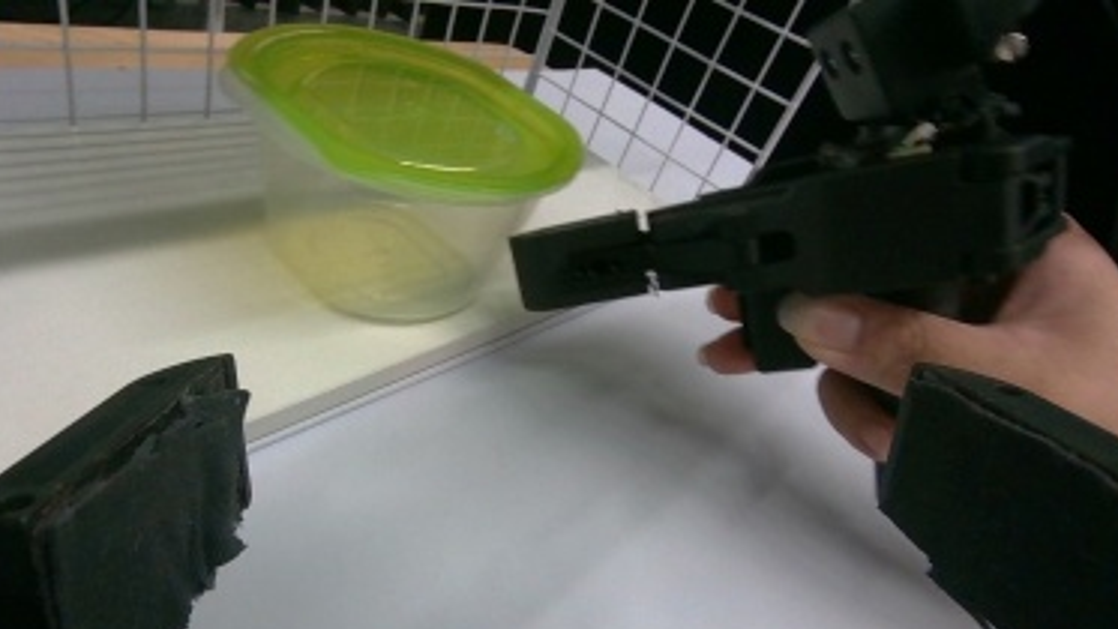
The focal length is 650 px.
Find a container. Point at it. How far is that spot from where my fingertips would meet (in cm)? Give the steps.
Where the fingertips would meet: pixel (559, 403), depth ≈ 11.4 cm
Container: pixel (403, 166), depth ≈ 16.9 cm
Forward = object depth - fingertip depth = 16.9 - 11.4 = 5.5 cm
Right of the fingertips ≈ -3.6 cm
Down from the fingertips ≈ -5.8 cm
Total distance = sqrt(forward^2 + right^2 + down^2) = sqrt(5.5^2 + (-3.6)^2 + (-5.8)^2) = 8.8 cm
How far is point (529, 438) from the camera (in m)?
0.218
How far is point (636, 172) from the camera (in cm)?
42.0
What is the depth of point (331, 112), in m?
0.186
